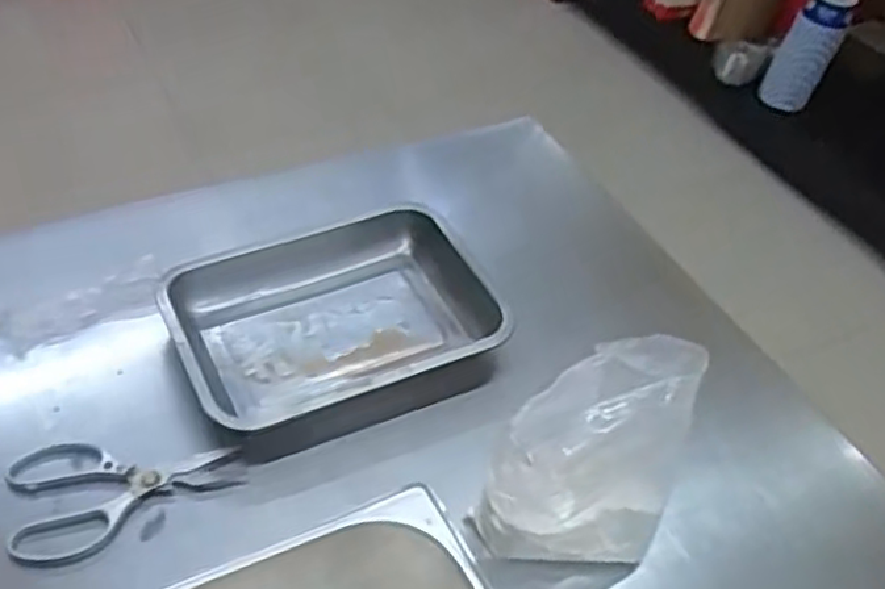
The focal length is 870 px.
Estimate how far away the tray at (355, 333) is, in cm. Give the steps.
Edge pixels: (190, 384), (485, 279)
Physical size across the view ≈ 30.6 cm
Size in the image = √((485 - 190)² + (384 - 279)²) = 313 px
Distance from the camera = focal length × physical size / size in the image = 870 × 30.6 / 313 = 85.1 cm
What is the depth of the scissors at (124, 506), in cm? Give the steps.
Edge pixels: (6, 483), (242, 477)
Physical size across the view ≈ 20.0 cm
Size in the image = √((242 - 6)² + (483 - 477)²) = 236 px
Distance from the camera = focal length × physical size / size in the image = 870 × 20.0 / 236 = 73.7 cm
